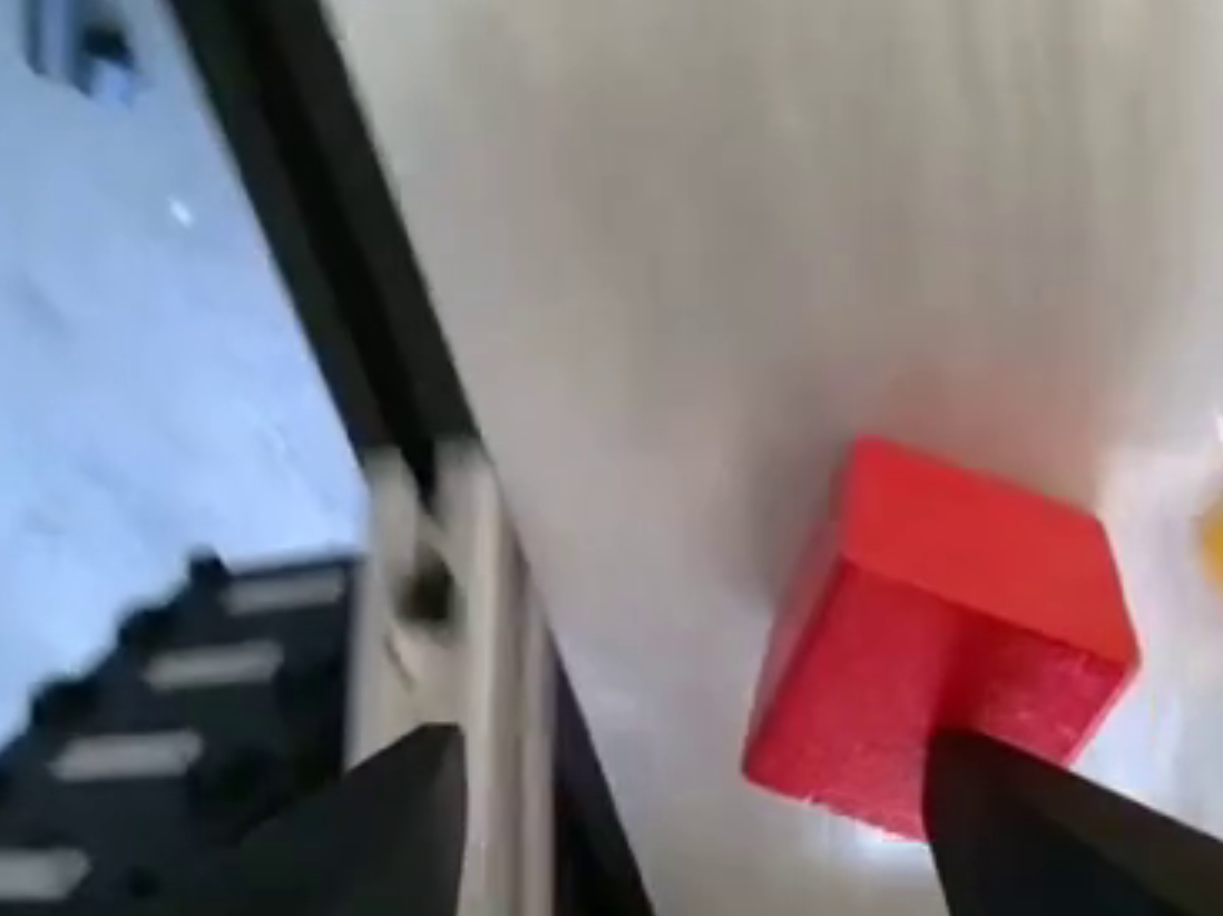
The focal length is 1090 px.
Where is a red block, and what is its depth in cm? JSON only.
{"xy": [954, 626], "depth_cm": 10.0}
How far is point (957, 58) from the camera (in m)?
0.102
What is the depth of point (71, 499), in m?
0.948
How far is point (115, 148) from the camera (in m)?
0.766
